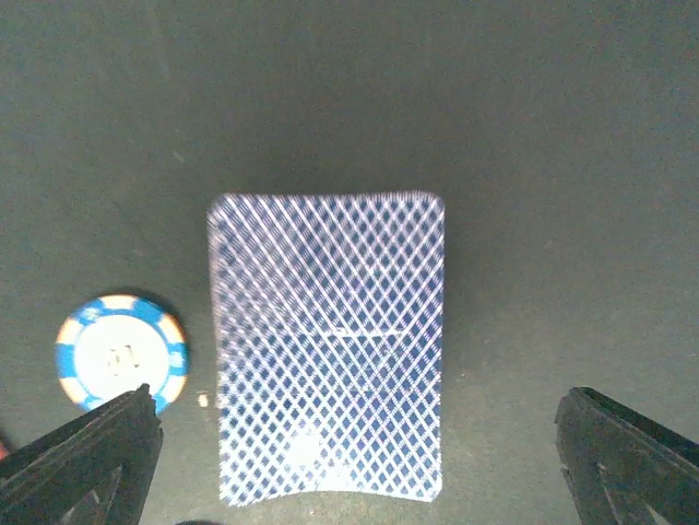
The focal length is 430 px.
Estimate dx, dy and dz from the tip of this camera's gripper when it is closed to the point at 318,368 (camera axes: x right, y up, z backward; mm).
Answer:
(-11, 1, -37)

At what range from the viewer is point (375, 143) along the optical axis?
0.419 feet

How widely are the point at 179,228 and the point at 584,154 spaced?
0.409 ft

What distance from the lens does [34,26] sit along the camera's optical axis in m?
0.125

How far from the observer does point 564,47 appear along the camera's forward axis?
0.412 ft

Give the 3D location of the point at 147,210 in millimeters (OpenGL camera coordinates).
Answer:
(-60, 16, -129)

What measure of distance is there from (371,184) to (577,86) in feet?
0.223

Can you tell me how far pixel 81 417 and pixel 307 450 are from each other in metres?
0.074

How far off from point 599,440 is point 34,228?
0.515 feet

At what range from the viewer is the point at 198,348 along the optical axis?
13.2 cm

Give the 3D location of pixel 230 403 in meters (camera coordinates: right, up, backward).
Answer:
(-0.036, -0.043, -0.133)

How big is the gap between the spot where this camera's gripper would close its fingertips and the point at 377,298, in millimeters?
43

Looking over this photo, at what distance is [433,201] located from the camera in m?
0.129

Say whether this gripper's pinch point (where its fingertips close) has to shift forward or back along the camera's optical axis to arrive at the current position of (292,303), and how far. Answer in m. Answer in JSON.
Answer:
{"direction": "forward", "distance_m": 0.035}

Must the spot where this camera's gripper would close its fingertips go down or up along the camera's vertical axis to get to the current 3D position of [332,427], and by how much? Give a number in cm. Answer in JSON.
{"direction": "down", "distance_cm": 1.8}

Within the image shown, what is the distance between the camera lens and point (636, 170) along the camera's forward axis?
0.421 ft

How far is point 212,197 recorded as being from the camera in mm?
129

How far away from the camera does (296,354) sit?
132 millimetres

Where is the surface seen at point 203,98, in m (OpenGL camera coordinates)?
(-0.042, 0.049, -0.127)

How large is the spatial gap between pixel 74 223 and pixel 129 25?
0.061m

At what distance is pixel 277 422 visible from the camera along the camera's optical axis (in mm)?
134

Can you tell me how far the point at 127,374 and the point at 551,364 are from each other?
0.131 meters
